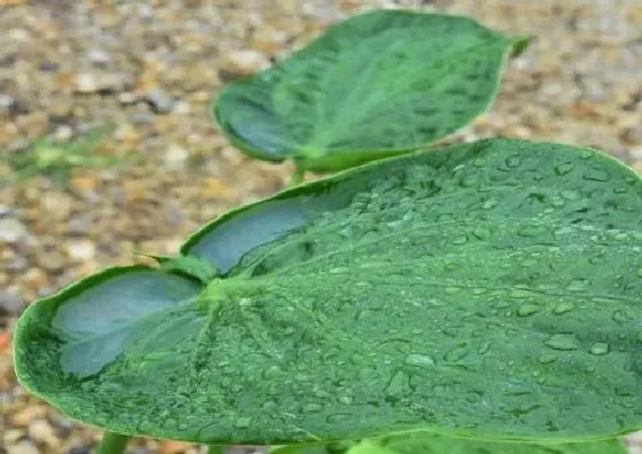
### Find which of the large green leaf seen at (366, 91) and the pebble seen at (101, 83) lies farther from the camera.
the pebble

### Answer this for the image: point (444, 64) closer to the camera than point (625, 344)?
no

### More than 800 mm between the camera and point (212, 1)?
yes

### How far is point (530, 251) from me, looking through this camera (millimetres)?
approx. 525 mm

